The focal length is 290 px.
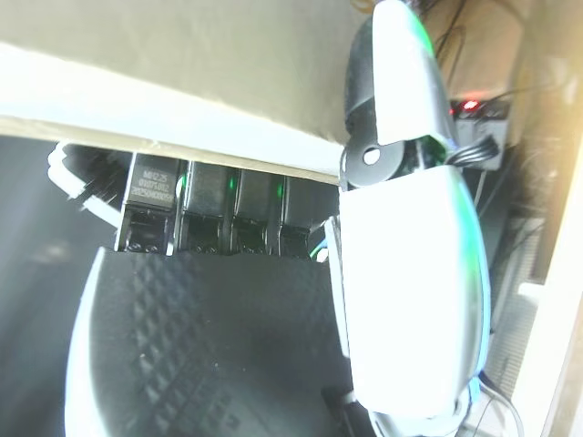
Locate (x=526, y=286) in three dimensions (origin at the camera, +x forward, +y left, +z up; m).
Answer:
(0.720, -0.602, -0.132)

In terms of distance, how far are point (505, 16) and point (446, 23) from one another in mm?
126

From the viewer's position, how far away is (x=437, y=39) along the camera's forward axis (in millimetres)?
637

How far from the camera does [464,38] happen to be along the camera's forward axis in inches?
23.04

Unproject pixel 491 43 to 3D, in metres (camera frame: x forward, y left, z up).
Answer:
(0.542, -0.393, 0.380)

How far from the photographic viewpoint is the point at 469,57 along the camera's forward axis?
562 mm

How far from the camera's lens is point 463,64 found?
0.569 metres

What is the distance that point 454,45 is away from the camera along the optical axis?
597 mm

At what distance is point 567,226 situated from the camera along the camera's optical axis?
1.744 feet

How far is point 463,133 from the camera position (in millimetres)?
590

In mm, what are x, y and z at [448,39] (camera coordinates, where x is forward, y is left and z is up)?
(611, -343, 431)

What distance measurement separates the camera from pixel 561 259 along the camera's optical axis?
0.522 metres

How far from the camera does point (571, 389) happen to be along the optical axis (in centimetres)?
42.5
